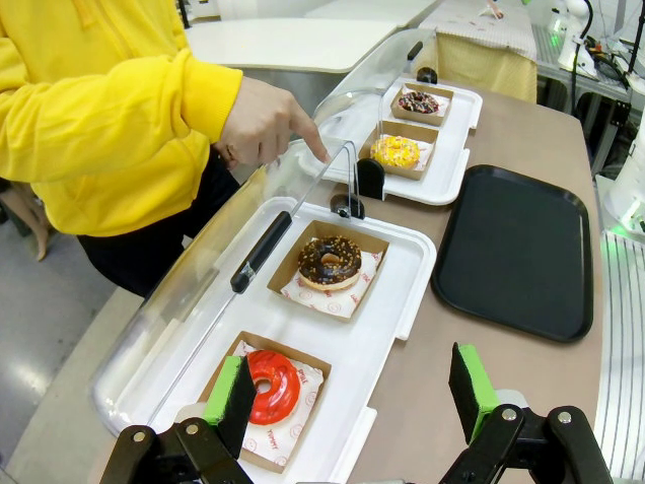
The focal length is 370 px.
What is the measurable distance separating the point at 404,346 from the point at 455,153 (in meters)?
0.423

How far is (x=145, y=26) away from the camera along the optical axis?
40.3 cm

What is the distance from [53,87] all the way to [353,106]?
453 mm

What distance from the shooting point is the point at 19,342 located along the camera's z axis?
1.451 meters

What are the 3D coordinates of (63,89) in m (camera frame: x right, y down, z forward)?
(-0.254, -0.153, 0.276)

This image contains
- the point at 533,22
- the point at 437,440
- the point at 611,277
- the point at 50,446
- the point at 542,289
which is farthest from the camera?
the point at 533,22

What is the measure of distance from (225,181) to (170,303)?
328 millimetres

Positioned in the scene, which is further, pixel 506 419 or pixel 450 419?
pixel 450 419

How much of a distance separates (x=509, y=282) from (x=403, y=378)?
225mm

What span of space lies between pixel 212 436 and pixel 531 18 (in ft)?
7.166

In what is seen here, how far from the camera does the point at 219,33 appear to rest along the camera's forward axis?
1.290m

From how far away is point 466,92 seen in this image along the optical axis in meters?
0.823

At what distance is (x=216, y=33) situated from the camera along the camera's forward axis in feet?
4.248

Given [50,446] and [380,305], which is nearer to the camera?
[380,305]

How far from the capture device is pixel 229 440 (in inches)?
3.96

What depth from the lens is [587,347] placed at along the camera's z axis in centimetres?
41.7

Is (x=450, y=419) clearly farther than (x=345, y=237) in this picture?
No

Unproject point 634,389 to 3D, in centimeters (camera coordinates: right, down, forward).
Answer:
(58.6, 26.7, 46.5)

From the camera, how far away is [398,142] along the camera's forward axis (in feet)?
2.323

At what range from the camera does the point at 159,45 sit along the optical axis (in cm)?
43.6

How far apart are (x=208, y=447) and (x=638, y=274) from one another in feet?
3.080

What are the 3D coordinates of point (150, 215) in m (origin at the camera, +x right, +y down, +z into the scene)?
(-0.278, -0.045, 0.549)

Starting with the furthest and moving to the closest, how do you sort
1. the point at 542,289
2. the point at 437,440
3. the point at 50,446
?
1. the point at 50,446
2. the point at 542,289
3. the point at 437,440
